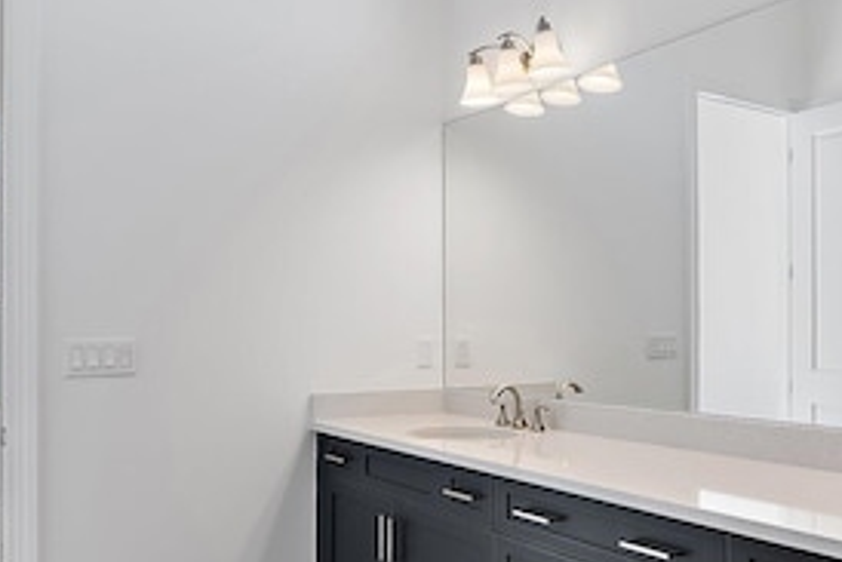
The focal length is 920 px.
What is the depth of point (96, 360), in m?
2.742
